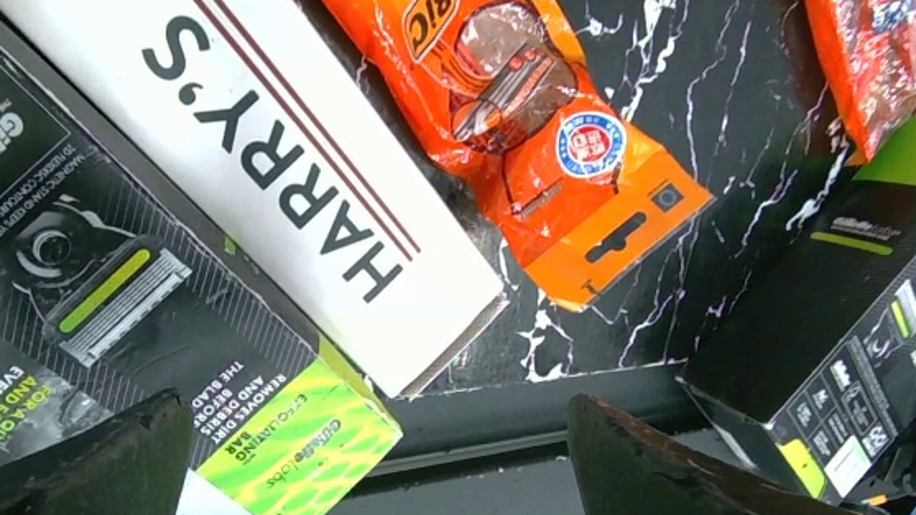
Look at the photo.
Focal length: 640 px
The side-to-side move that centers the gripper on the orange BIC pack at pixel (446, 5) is 2 centimeters to the right.
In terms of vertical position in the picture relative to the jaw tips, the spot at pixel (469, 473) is further down.
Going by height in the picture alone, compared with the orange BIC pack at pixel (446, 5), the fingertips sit lower.
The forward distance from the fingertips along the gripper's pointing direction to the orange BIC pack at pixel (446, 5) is 13 centimeters.
